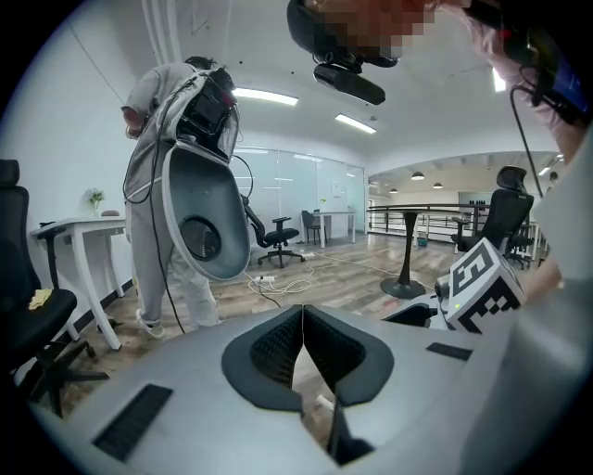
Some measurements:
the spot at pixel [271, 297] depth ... 110.0 centimeters
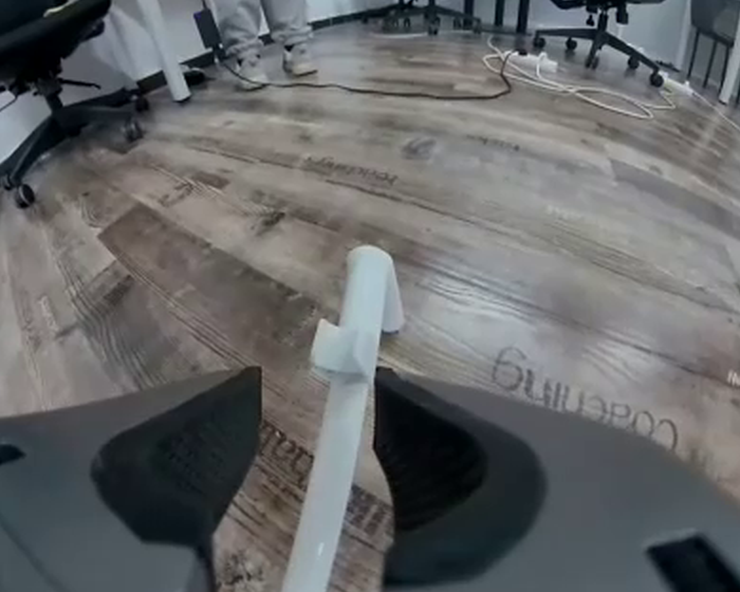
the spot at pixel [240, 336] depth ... 26.9 centimeters
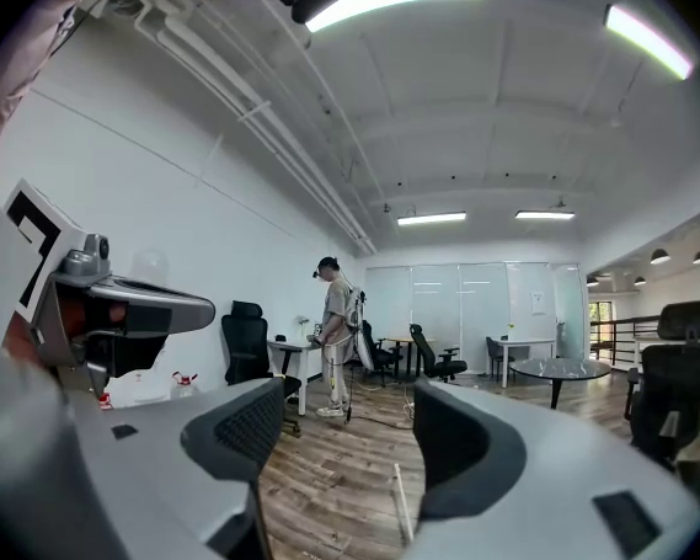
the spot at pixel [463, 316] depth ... 347.9 centimeters
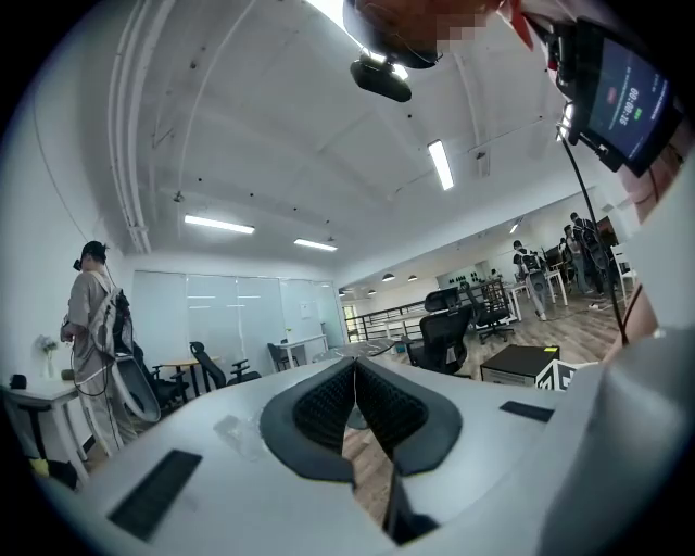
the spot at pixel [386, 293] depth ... 607.0 centimeters
